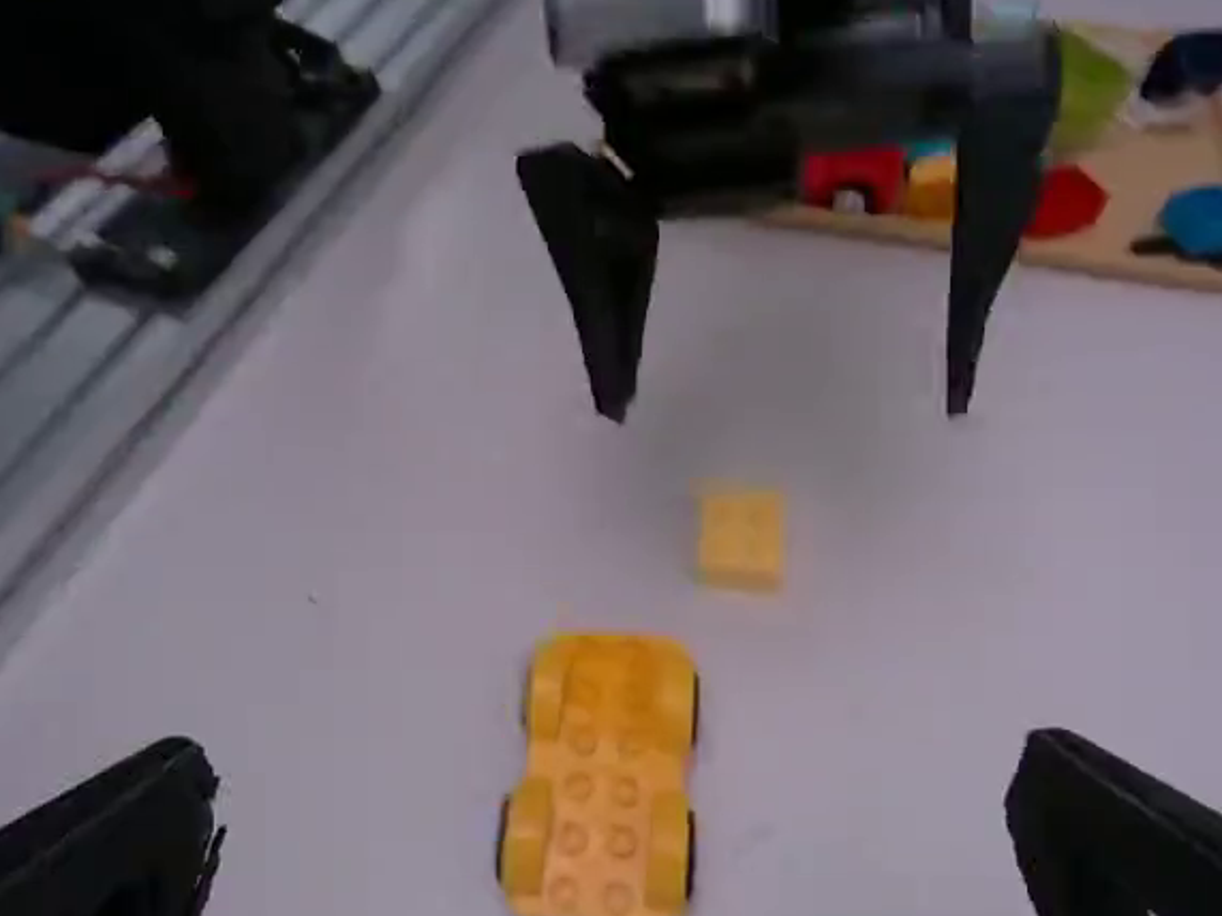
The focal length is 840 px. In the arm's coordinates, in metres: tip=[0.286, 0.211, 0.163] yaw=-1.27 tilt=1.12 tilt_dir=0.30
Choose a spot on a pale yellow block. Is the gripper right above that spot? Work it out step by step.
Pale yellow block: at (743, 518)
Going straight down, the gripper lands: below the image
Error right in the image: about 0.052 m
Error up in the image: about 0.163 m
Image right, in the arm's axes = (cos(yaw), sin(yaw)) = (cos(-1.27), sin(-1.27)) = (0.296, -0.955)
Image up, in the arm's axes = (-sin(yaw), cos(yaw)) = (0.955, 0.296)
Move = error right * image right + error up * image up = 0.052 * (0.296, -0.955) + 0.163 * (0.955, 0.296) = (0.171, -0.001) m
Target = tip + move = (0.286, 0.211) + (0.171, -0.001) = (0.457, 0.210) m
Length of the move = sqrt(0.171^2 + (-0.001)^2) = 0.171 m
Lined up (within 0.02 m)? 0.171 >= 0.02, so no
